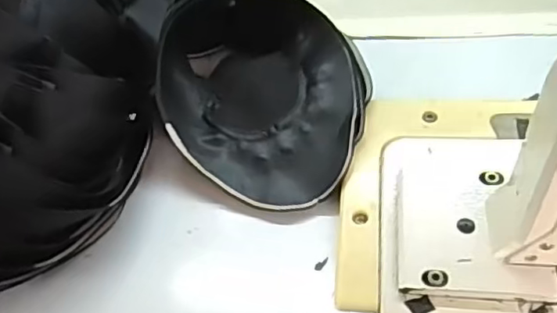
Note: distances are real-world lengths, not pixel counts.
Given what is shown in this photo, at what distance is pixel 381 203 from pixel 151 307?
7.34 inches

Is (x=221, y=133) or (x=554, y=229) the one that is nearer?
(x=554, y=229)

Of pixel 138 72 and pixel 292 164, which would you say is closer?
pixel 292 164

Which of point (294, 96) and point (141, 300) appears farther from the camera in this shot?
point (294, 96)

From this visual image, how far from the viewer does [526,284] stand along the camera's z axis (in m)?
0.395

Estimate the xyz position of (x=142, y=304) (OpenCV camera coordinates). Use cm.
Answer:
(-9.8, 10.7, 43.0)

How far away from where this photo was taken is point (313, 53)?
21.81 inches

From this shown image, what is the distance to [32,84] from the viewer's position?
1.409ft

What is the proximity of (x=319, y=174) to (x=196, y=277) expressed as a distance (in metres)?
0.127

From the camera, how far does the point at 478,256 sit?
1.333 feet

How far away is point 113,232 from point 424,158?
25.6 centimetres

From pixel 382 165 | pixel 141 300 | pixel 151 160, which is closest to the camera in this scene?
pixel 141 300

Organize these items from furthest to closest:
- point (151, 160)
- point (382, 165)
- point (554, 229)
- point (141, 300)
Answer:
point (151, 160) > point (382, 165) > point (141, 300) > point (554, 229)

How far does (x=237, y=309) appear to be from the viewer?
42.1 cm

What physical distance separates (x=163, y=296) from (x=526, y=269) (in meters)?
0.251

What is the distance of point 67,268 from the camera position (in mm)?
454

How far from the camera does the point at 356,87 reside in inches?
20.02

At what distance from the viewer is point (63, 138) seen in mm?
450

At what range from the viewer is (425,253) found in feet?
1.359

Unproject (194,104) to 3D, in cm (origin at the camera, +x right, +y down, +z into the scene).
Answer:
(-7.7, -4.8, 54.1)

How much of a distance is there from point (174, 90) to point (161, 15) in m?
0.072

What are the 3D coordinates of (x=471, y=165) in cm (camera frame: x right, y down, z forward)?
(14.7, 0.7, 45.9)

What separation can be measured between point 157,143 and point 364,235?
0.688 ft
